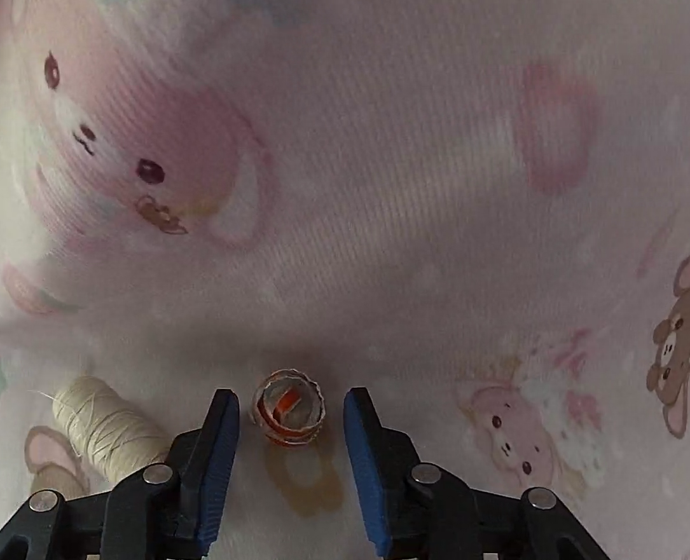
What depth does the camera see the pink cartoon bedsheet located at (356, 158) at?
Approximately 2.8 in.
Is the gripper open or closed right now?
The gripper is open.
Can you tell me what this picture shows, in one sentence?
A black-and-blue robot gripper reaches toward a small round object with an orange piece in it, on a pink cloth printed with cartoon animals, with a roll of cream thread nearby.
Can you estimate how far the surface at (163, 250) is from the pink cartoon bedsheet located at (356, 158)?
Approximately 2.0 in.
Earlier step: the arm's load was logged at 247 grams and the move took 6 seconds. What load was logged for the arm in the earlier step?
247 grams
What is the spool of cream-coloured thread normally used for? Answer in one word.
Sewing
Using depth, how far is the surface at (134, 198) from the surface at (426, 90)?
Approximately 2.4 in.
